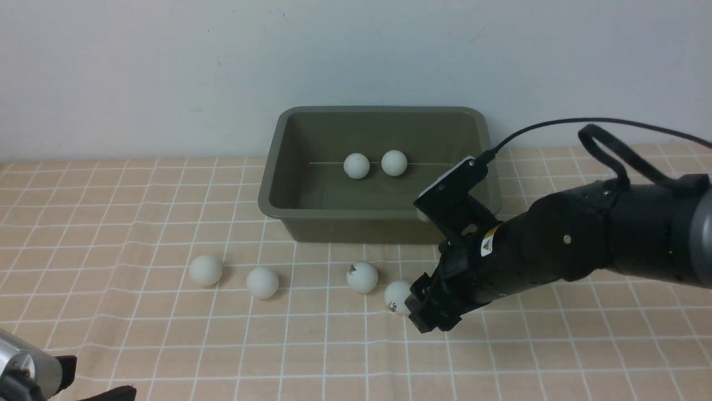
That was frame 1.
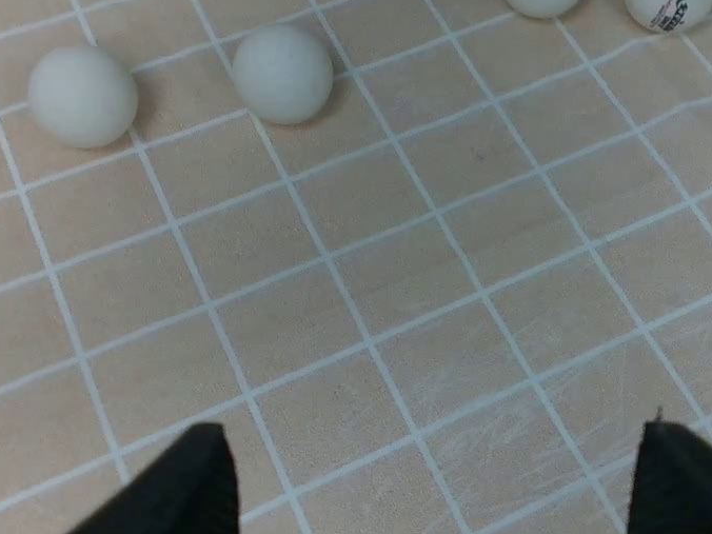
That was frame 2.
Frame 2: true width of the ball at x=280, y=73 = 4.0 centimetres
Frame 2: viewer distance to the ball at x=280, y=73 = 36.4 centimetres
